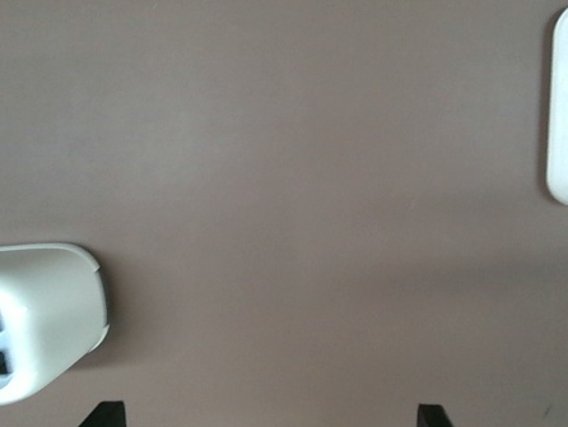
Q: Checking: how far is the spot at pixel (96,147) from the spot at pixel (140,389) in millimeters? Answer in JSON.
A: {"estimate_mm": 301}
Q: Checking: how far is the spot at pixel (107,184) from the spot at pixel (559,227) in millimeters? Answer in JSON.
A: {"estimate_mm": 535}
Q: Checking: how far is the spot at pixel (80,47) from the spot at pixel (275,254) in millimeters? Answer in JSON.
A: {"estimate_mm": 321}
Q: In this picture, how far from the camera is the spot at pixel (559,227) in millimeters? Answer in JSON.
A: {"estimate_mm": 569}
